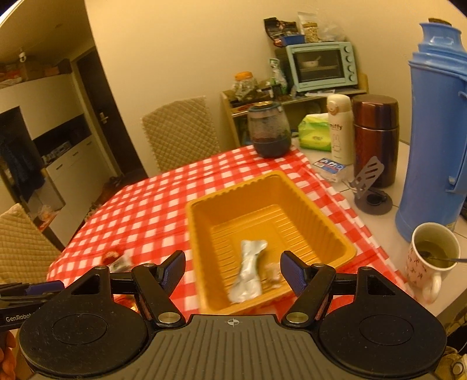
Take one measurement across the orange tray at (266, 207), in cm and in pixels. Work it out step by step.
Actual span ≈ 21.0 cm
Edge pixels: (193, 266), (325, 216)
Span in pixels = √((325 − 193)² + (266 − 216)²) = 141 px
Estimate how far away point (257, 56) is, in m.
1.224
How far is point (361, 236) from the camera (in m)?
0.331
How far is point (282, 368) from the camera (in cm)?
3.8
